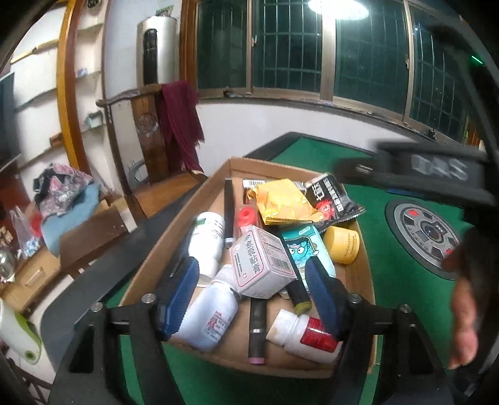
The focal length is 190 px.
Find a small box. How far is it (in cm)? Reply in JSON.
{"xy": [264, 270], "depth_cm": 12.0}
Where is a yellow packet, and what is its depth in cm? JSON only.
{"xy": [281, 204], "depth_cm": 19.7}
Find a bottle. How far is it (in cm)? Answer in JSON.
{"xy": [302, 335], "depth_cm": 10.8}
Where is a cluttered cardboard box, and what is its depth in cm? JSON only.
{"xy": [231, 352], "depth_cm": 11.9}
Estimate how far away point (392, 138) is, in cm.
97.6
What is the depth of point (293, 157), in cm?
46.8
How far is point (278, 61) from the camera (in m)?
1.207
